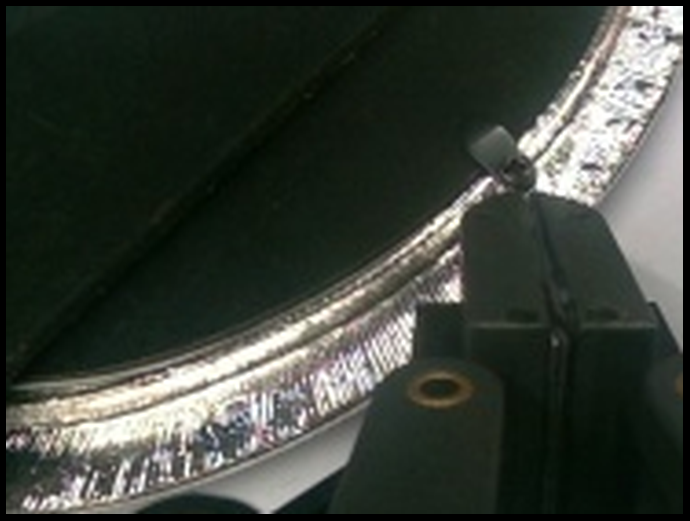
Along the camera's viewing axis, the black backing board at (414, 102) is 0.109 metres out.
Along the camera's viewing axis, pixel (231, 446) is 0.091 metres out.
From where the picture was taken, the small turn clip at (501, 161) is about 0.097 metres away.
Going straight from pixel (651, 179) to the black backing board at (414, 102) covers 0.038 metres.
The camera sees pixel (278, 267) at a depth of 0.098 metres.
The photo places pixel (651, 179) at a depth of 0.115 metres.
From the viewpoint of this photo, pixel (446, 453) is 0.061 metres away.
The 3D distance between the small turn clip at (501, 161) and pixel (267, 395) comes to 0.039 metres.
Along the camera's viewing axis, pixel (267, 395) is 0.092 metres out.
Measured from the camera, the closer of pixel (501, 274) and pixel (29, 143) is pixel (501, 274).
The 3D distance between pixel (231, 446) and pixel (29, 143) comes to 0.056 metres.
